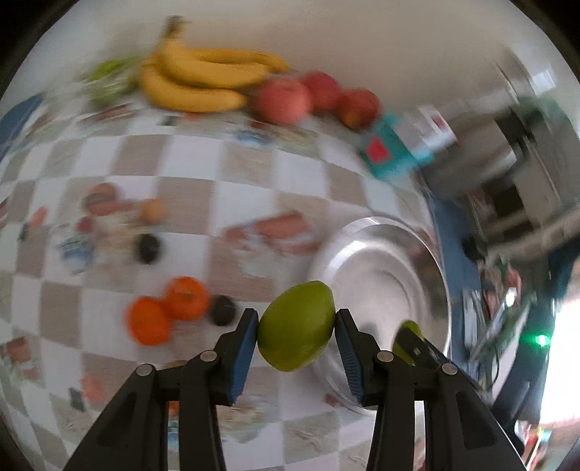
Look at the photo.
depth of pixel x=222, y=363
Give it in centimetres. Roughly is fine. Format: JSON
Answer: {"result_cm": 7}
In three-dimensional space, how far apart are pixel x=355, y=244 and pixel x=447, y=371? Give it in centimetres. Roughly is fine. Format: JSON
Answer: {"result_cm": 20}
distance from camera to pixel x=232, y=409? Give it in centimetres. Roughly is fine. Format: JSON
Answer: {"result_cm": 17}
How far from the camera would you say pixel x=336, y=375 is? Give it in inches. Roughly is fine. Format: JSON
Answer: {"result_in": 8}
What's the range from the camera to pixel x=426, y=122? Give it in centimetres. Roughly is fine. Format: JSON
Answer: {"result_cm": 19}
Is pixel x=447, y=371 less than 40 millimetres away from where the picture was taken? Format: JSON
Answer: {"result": false}
